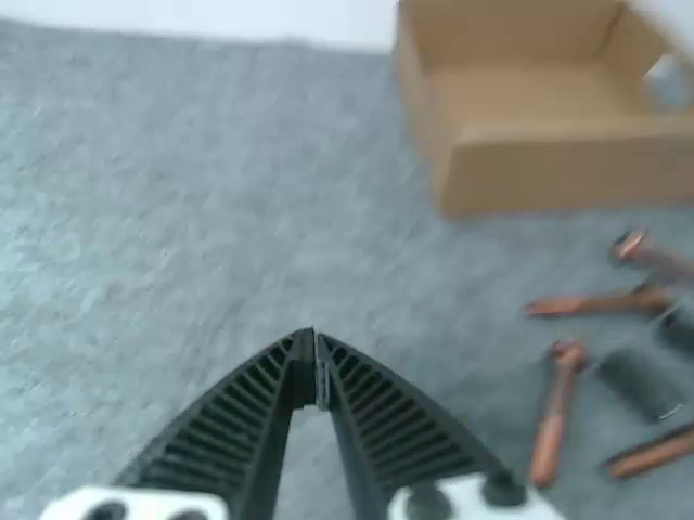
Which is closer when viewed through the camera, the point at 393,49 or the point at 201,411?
the point at 201,411

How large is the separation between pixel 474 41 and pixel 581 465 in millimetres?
327

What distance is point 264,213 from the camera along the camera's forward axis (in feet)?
1.03

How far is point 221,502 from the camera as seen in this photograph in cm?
7.5

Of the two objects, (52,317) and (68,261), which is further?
(68,261)

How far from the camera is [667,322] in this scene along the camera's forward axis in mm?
256

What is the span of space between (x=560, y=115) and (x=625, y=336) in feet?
0.66

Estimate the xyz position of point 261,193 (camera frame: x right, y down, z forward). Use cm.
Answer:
(-5.6, -4.5, 32.8)

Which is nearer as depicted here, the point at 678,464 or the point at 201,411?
the point at 201,411

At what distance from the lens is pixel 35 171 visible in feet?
1.11

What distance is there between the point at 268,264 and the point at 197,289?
42mm

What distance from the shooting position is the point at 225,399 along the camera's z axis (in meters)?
0.10

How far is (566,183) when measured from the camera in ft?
0.97

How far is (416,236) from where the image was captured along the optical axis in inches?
12.07

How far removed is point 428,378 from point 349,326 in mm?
50

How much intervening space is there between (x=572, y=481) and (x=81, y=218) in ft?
1.01

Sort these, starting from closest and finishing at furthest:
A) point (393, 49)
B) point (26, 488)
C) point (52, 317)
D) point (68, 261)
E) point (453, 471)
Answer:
1. point (453, 471)
2. point (26, 488)
3. point (52, 317)
4. point (68, 261)
5. point (393, 49)

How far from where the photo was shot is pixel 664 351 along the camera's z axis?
0.843ft

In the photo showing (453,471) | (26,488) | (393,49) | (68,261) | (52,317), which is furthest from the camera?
(393,49)

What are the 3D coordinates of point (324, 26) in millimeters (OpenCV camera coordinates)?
(-19, -212, 445)

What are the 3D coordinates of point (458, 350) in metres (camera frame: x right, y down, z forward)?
(0.059, 0.047, 0.256)

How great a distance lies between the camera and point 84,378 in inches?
9.61

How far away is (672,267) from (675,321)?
47mm
